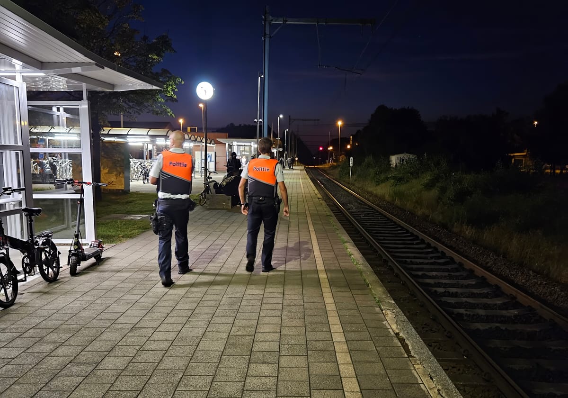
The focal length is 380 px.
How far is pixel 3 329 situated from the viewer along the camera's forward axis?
411cm

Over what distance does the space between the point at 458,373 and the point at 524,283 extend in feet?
13.0

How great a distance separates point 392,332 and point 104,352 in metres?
2.93

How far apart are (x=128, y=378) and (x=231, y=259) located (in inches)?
151

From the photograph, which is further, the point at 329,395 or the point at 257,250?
the point at 257,250

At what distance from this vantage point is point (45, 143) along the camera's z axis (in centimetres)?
976

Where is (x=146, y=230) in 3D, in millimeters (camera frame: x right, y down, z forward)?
(-3529, 796, 9828)

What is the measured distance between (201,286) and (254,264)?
121cm

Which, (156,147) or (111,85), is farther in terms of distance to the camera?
(156,147)

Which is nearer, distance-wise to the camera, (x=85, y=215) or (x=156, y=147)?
(x=85, y=215)

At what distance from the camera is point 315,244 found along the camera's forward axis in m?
8.51

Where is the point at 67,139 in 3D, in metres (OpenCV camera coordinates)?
(-4.58, -1.26, 8.11)

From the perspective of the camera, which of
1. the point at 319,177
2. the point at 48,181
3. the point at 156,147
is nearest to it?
the point at 48,181

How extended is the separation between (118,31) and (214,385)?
1497 centimetres

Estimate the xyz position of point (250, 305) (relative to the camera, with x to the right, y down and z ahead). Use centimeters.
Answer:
(-43, 135, 487)

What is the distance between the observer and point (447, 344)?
4172mm

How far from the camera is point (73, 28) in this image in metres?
11.7

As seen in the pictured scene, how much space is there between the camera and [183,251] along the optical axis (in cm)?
599

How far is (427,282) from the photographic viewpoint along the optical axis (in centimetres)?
639

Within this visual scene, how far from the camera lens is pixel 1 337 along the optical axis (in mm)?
3934

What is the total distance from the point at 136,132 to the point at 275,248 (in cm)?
1992

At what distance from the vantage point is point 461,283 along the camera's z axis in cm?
632

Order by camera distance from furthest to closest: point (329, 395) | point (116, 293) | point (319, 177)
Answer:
point (319, 177), point (116, 293), point (329, 395)
